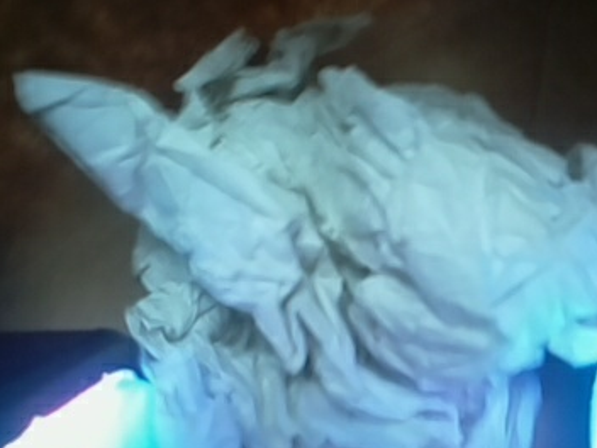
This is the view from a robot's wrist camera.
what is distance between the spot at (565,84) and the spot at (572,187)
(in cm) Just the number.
4.2
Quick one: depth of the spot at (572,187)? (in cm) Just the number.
5.3
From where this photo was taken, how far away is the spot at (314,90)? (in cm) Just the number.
6.0
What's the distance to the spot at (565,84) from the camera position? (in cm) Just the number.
8.7
